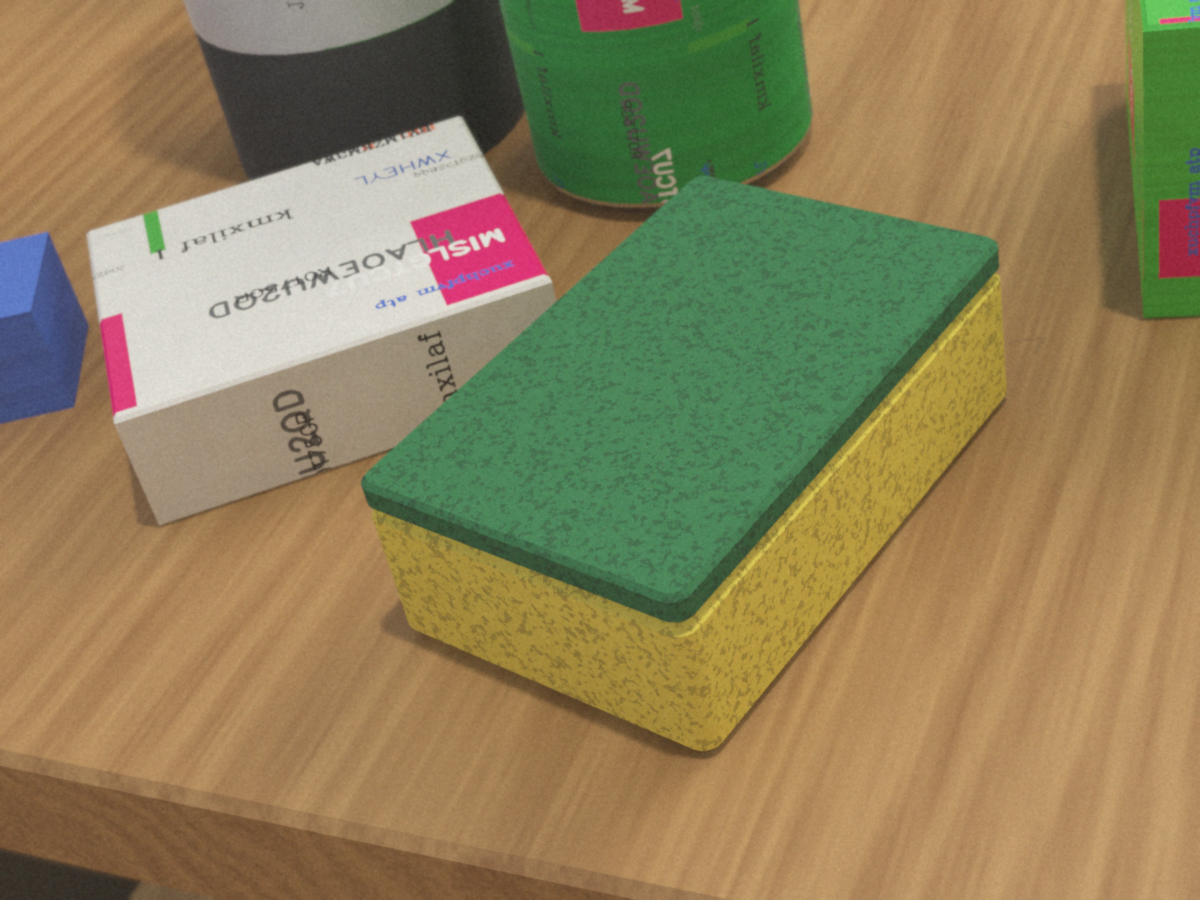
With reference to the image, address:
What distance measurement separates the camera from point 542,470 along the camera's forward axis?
11.59 inches

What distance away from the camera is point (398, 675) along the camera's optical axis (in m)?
0.315

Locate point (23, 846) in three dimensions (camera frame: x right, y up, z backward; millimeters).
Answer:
(-105, -72, -336)

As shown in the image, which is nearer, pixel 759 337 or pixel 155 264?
pixel 759 337

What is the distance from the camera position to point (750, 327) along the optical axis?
31.4cm

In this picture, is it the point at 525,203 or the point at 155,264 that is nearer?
the point at 155,264

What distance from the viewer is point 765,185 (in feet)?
1.367

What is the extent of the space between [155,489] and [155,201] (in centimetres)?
13.4

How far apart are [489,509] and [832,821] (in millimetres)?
71

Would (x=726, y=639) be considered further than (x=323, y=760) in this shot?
No

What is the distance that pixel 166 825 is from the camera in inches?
12.22

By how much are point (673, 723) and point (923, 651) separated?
0.142ft

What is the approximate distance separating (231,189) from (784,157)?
123mm

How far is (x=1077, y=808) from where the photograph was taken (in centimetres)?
26.7

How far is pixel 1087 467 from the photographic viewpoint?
12.75 inches

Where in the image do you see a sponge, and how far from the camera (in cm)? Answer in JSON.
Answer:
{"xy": [694, 451], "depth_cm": 29.1}

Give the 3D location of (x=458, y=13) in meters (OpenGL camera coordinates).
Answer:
(-0.033, 0.102, -0.431)

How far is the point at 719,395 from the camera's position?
0.988ft
